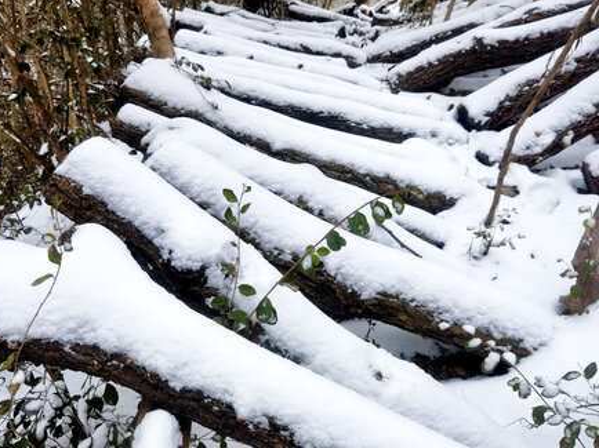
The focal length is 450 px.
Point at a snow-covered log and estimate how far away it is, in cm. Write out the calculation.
Position in the image: (297, 139)
Edge pixels: (129, 79), (463, 195)
Span in the image = √((463 - 129)² + (195 - 79)²) = 354 px
Real span ≈ 113.0 cm
Distance = focal length · real span / span in the image = 450 · 113.0 / 354 = 143.6 cm
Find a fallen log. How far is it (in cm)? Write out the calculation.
Position in the image: (348, 265)
Edge pixels: (146, 160), (525, 353)
Span in the image = √((525 - 146)² + (353 - 160)²) = 425 px
Real span ≈ 93.0 cm
Distance = focal length · real span / span in the image = 450 · 93.0 / 425 = 98.5 cm
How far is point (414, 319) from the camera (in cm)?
97.2
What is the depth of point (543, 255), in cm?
116.7
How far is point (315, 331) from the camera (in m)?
0.848
